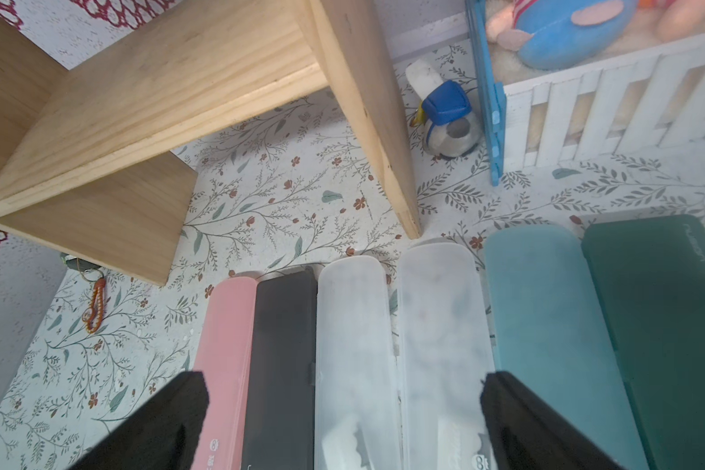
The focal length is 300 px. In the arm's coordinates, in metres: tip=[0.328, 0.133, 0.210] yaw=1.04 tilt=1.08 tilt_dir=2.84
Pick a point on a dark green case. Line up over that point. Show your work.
Dark green case: pixel (698, 371)
Where the gripper would land: (440, 412)
Error right in the image: about 0.164 m
Error up in the image: about 0.020 m
Image right, in the arm's axes = (cos(yaw), sin(yaw)) = (cos(1.04), sin(1.04)) = (0.506, 0.862)
Image up, in the arm's axes = (-sin(yaw), cos(yaw)) = (-0.862, 0.506)
Move = error right * image right + error up * image up = 0.164 * (0.506, 0.862) + 0.020 * (-0.862, 0.506) = (0.066, 0.151) m
Target = tip + move = (0.328, 0.133) + (0.066, 0.151) = (0.394, 0.284) m
Distance to move = sqrt(0.066^2 + 0.151^2) = 0.165 m
Lined up before the move (within 0.02 m)? 0.165 >= 0.02, so no
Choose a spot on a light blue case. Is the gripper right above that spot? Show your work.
Light blue case: pixel (555, 350)
Where the gripper would land: (440, 412)
Error right in the image: about 0.095 m
Error up in the image: about 0.038 m
Image right, in the arm's axes = (cos(yaw), sin(yaw)) = (cos(1.04), sin(1.04)) = (0.506, 0.862)
Image up, in the arm's axes = (-sin(yaw), cos(yaw)) = (-0.862, 0.506)
Move = error right * image right + error up * image up = 0.095 * (0.506, 0.862) + 0.038 * (-0.862, 0.506) = (0.015, 0.101) m
Target = tip + move = (0.328, 0.133) + (0.015, 0.101) = (0.343, 0.234) m
Distance to move = sqrt(0.015^2 + 0.101^2) = 0.102 m
Lined up (within 0.02 m)? 0.102 >= 0.02, so no
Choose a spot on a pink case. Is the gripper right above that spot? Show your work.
Pink case: pixel (227, 333)
Where the gripper would land: (440, 412)
Error right in the image: about -0.226 m
Error up in the image: about 0.074 m
Image right, in the arm's axes = (cos(yaw), sin(yaw)) = (cos(1.04), sin(1.04)) = (0.506, 0.862)
Image up, in the arm's axes = (-sin(yaw), cos(yaw)) = (-0.862, 0.506)
Move = error right * image right + error up * image up = -0.226 * (0.506, 0.862) + 0.074 * (-0.862, 0.506) = (-0.178, -0.157) m
Target = tip + move = (0.328, 0.133) + (-0.178, -0.157) = (0.150, -0.024) m
Distance to move = sqrt((-0.178)^2 + (-0.157)^2) = 0.237 m
Lined up (within 0.02 m)? 0.237 >= 0.02, so no
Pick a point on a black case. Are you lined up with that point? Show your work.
Black case: pixel (277, 467)
Where the gripper would land: (440, 412)
Error right in the image: about -0.143 m
Error up in the image: about -0.039 m
Image right, in the arm's axes = (cos(yaw), sin(yaw)) = (cos(1.04), sin(1.04)) = (0.506, 0.862)
Image up, in the arm's axes = (-sin(yaw), cos(yaw)) = (-0.862, 0.506)
Move = error right * image right + error up * image up = -0.143 * (0.506, 0.862) + (-0.039) * (-0.862, 0.506) = (-0.039, -0.143) m
Target = tip + move = (0.328, 0.133) + (-0.039, -0.143) = (0.289, -0.010) m
Distance to move = sqrt((-0.039)^2 + (-0.143)^2) = 0.148 m
Lined up (within 0.02 m)? 0.148 >= 0.02, so no
